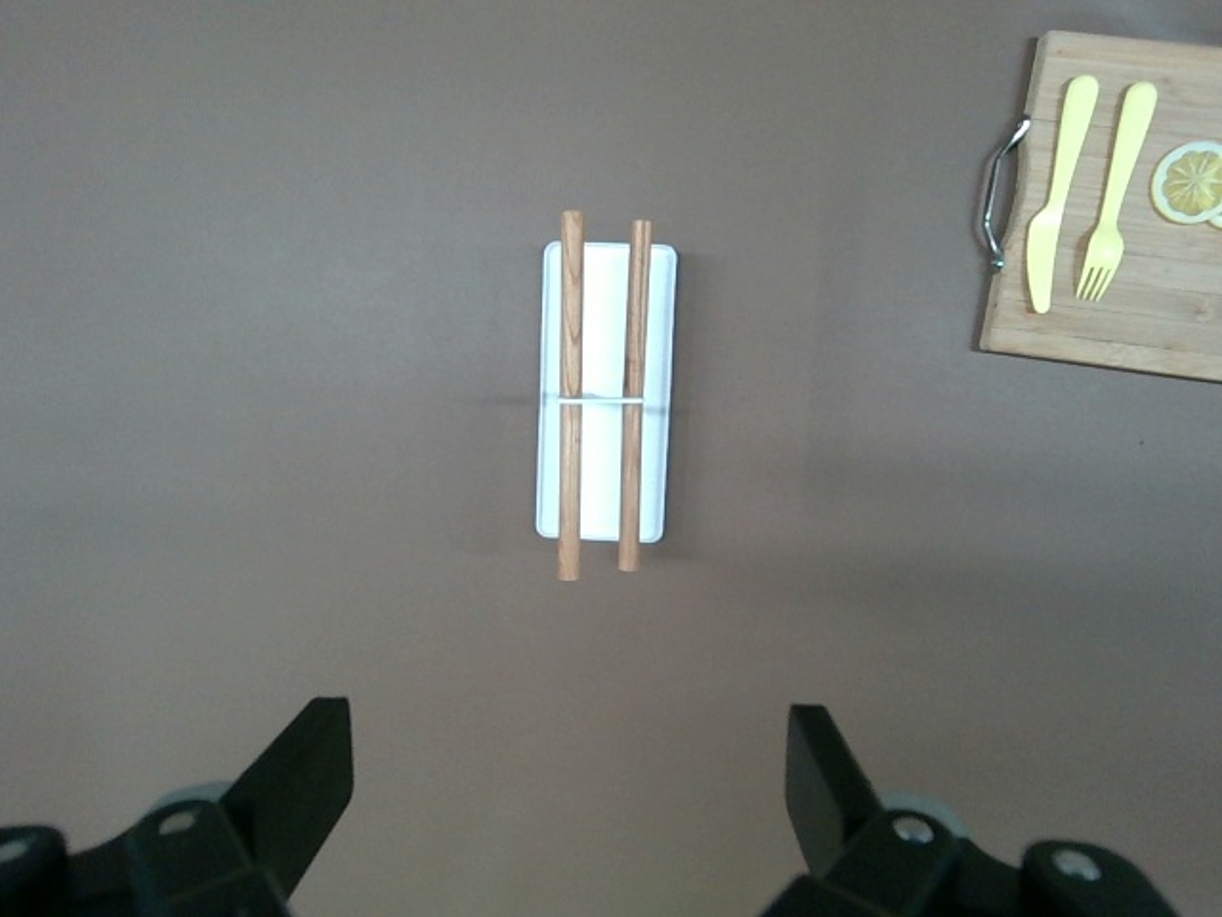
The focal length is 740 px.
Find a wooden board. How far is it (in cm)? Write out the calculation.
Pixel: (1156, 323)
Endpoints: (1100, 363), (1142, 41)
Size in pixels = √((1142 − 1100)² + (363 − 41)²) = 325 px
Real size ≈ 23.8 cm
Distance from the camera = focal length × real size / size in pixels = 740 × 23.8 / 325 = 54.2 cm
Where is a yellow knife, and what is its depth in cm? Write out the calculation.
Pixel: (1083, 86)
Endpoints: (1031, 299), (1082, 75)
Size in pixels = √((1082 − 1031)² + (299 − 75)²) = 230 px
Real size ≈ 16.6 cm
Distance from the camera = focal length × real size / size in pixels = 740 × 16.6 / 230 = 53.4 cm
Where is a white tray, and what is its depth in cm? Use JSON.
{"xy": [604, 291], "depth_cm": 58.3}
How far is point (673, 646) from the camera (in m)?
0.634
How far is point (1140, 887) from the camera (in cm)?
9.6
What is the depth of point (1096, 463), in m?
0.600
